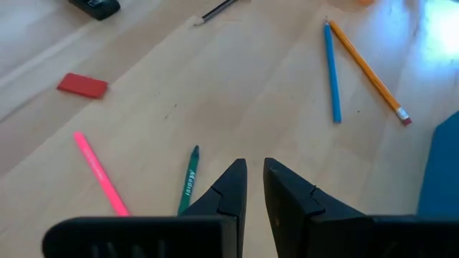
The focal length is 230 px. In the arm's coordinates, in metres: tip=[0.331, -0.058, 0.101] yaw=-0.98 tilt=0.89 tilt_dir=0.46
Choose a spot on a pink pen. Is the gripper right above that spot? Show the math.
Pink pen: at (101, 174)
Where the gripper would land: (223, 215)
Offset right in the picture: about -0.111 m
Offset up in the picture: about 0.032 m
Picture right, in the arm's axes = (cos(yaw), sin(yaw)) = (cos(-0.98), sin(-0.98)) = (0.557, -0.830)
Picture up, in the arm's axes = (-sin(yaw), cos(yaw)) = (0.830, 0.557)
Move = offset right * picture right + offset up * picture up = -0.111 * (0.557, -0.830) + 0.032 * (0.830, 0.557) = (-0.035, 0.110) m
Target = tip + move = (0.331, -0.058) + (-0.035, 0.110) = (0.296, 0.052) m
Distance to move = sqrt((-0.035)^2 + 0.110^2) = 0.115 m
Lined up (within 0.02 m)? 0.115 >= 0.02, so no
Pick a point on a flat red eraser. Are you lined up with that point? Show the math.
Flat red eraser: at (82, 85)
Where the gripper would land: (223, 215)
Offset right in the picture: about -0.153 m
Offset up in the picture: about 0.127 m
Picture right, in the arm's axes = (cos(yaw), sin(yaw)) = (cos(-0.98), sin(-0.98)) = (0.557, -0.830)
Picture up, in the arm's axes = (-sin(yaw), cos(yaw)) = (0.830, 0.557)
Move = offset right * picture right + offset up * picture up = -0.153 * (0.557, -0.830) + 0.127 * (0.830, 0.557) = (0.020, 0.198) m
Target = tip + move = (0.331, -0.058) + (0.020, 0.198) = (0.351, 0.140) m
Distance to move = sqrt(0.020^2 + 0.198^2) = 0.199 m
Lined up (within 0.02 m)? 0.199 >= 0.02, so no
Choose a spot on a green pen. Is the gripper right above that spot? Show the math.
Green pen: at (188, 182)
Where the gripper would land: (223, 215)
Offset right in the picture: about -0.033 m
Offset up in the picture: about 0.027 m
Picture right, in the arm's axes = (cos(yaw), sin(yaw)) = (cos(-0.98), sin(-0.98)) = (0.557, -0.830)
Picture up, in the arm's axes = (-sin(yaw), cos(yaw)) = (0.830, 0.557)
Move = offset right * picture right + offset up * picture up = -0.033 * (0.557, -0.830) + 0.027 * (0.830, 0.557) = (0.004, 0.042) m
Target = tip + move = (0.331, -0.058) + (0.004, 0.042) = (0.335, -0.016) m
Distance to move = sqrt(0.004^2 + 0.042^2) = 0.042 m
Lined up (within 0.02 m)? 0.042 >= 0.02, so no
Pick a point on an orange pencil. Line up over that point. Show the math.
Orange pencil: at (367, 72)
Where the gripper would land: (223, 215)
Offset right in the picture: about 0.184 m
Offset up in the picture: about 0.180 m
Picture right, in the arm's axes = (cos(yaw), sin(yaw)) = (cos(-0.98), sin(-0.98)) = (0.557, -0.830)
Picture up, in the arm's axes = (-sin(yaw), cos(yaw)) = (0.830, 0.557)
Move = offset right * picture right + offset up * picture up = 0.184 * (0.557, -0.830) + 0.180 * (0.830, 0.557) = (0.252, -0.052) m
Target = tip + move = (0.331, -0.058) + (0.252, -0.052) = (0.583, -0.110) m
Distance to move = sqrt(0.252^2 + (-0.052)^2) = 0.257 m
Lined up before moving (within 0.02 m)? 0.257 >= 0.02, so no
